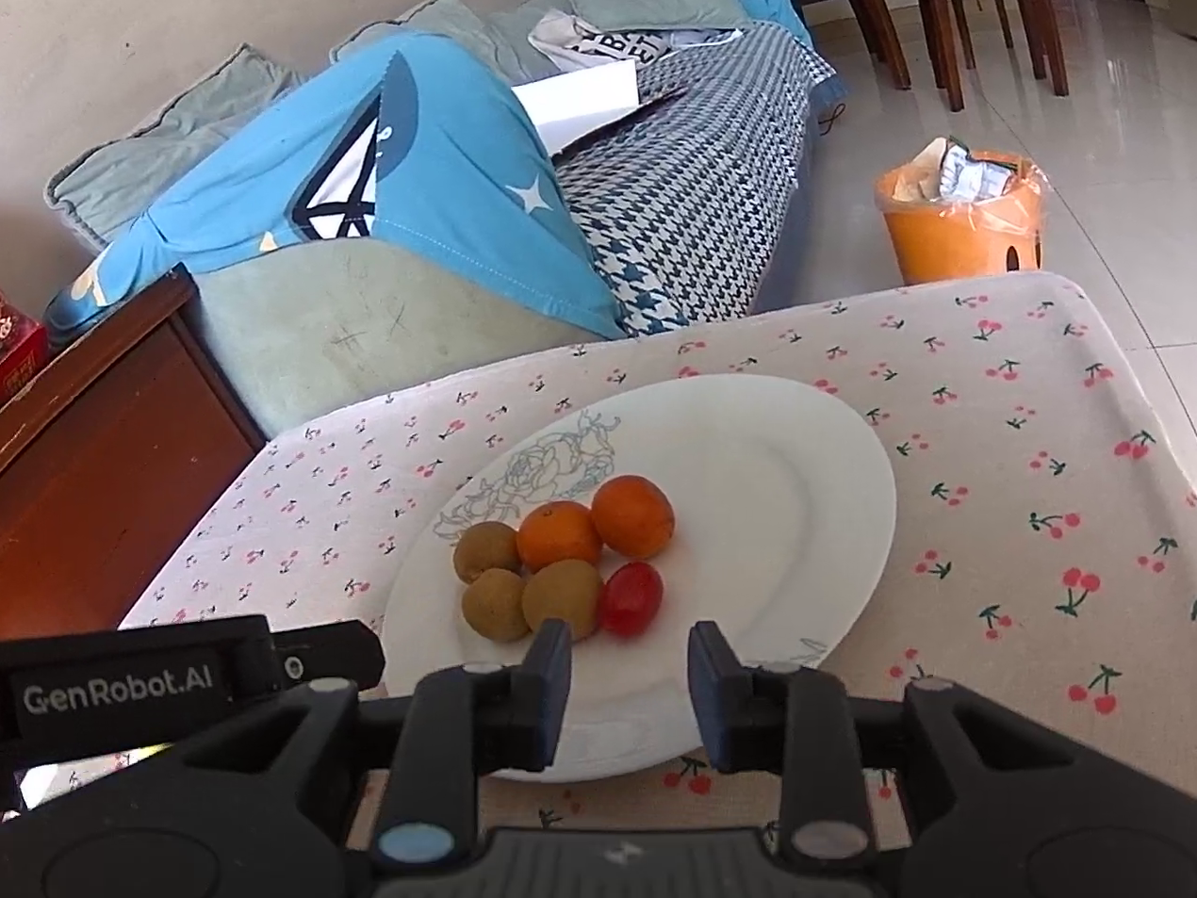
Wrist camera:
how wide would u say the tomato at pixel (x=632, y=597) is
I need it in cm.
Around 2.0 cm.
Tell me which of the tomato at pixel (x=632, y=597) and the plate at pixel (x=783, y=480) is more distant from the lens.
The plate.
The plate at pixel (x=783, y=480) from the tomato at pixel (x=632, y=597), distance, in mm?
Around 78 mm.
